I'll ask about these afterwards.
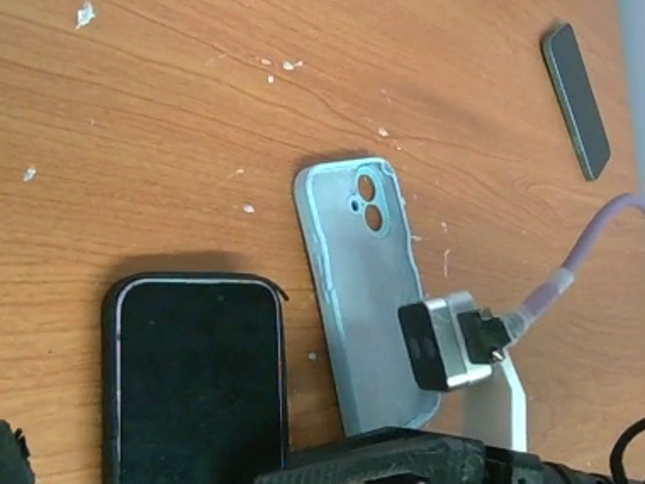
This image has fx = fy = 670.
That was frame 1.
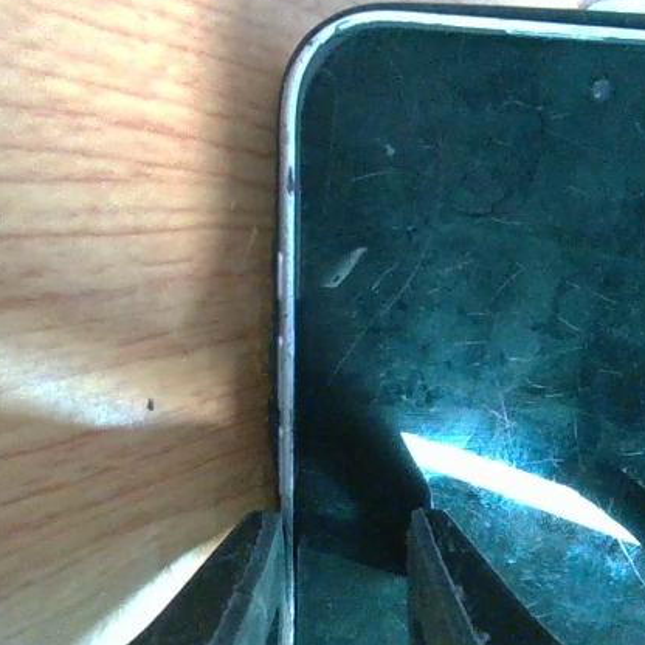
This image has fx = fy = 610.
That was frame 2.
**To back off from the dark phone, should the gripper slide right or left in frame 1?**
right

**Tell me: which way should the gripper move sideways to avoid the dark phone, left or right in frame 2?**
left

